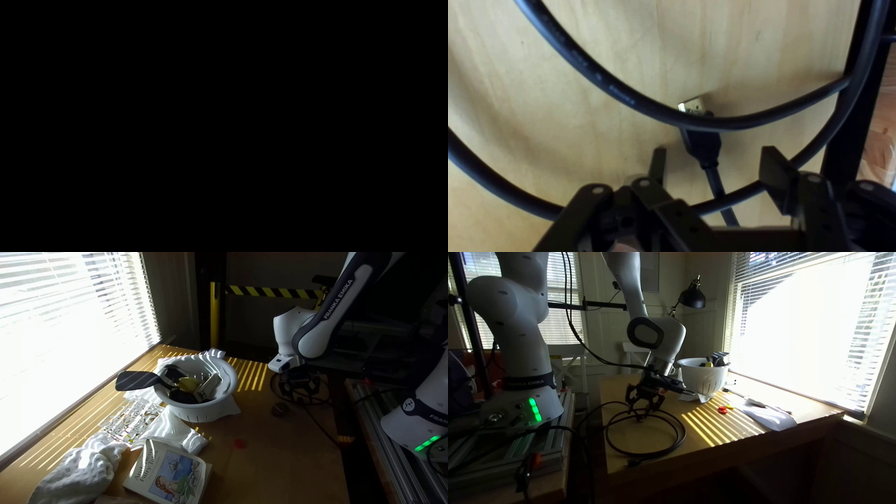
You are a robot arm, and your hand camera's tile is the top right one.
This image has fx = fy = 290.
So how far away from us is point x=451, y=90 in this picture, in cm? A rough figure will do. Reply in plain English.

In camera coordinates, point x=451, y=90 has a depth of 11cm.

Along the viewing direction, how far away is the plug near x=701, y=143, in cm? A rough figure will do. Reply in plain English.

The plug near x=701, y=143 has a depth from the camera of 16cm.

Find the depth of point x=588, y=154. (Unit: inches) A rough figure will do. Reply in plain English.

Measured from the camera, point x=588, y=154 is 6in away.

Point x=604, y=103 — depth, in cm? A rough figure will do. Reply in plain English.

Along the camera's viewing axis, point x=604, y=103 is 14cm out.

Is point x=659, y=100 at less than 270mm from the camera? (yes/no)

Yes

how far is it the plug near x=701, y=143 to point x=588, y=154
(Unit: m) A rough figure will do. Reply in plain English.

A string stretched from the plug near x=701, y=143 to point x=588, y=154 would measure 0.06m.

